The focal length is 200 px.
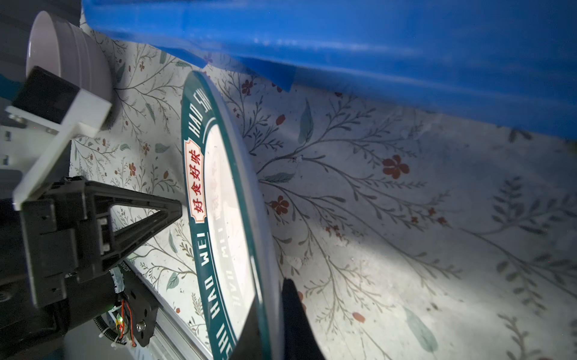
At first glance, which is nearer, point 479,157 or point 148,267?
point 479,157

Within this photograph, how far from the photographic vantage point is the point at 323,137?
15.0 centimetres

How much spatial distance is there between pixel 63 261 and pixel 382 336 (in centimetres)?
22.3

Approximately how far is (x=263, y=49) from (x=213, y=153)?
94mm

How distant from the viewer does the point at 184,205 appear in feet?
0.767

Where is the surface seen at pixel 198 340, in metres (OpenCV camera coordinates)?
(-0.091, 0.178, 0.232)

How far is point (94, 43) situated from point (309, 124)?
1.091ft

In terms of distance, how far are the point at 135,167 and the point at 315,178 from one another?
268mm

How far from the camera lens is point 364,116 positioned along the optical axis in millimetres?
135

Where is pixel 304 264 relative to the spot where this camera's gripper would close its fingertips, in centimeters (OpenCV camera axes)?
(2.2, 1.6, 6.6)

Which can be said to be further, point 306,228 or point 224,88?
point 224,88

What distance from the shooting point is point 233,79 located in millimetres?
192

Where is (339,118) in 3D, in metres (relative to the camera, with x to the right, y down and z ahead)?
(0.043, -0.038, 0.144)

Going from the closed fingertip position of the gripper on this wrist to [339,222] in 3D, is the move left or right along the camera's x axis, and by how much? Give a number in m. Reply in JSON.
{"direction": "right", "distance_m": 0.045}

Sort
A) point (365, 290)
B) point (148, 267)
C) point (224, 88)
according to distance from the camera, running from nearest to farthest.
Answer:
1. point (365, 290)
2. point (224, 88)
3. point (148, 267)

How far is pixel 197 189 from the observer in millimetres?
189

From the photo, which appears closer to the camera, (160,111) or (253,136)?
(253,136)

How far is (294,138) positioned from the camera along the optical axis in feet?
0.530

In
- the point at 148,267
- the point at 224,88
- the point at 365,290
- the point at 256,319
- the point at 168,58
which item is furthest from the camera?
the point at 148,267

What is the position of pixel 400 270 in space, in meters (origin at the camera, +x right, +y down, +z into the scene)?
(0.077, 0.056, 0.128)

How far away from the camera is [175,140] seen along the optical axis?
0.238 m

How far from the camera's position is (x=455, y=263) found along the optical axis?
0.114 meters

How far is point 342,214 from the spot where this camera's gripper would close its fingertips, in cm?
7.3

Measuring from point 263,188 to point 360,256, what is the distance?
9.0cm

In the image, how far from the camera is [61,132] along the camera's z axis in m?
0.150

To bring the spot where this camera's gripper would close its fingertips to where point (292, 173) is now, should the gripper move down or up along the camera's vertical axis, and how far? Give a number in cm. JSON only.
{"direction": "up", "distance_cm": 5.2}

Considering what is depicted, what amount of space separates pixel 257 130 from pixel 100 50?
0.287 metres
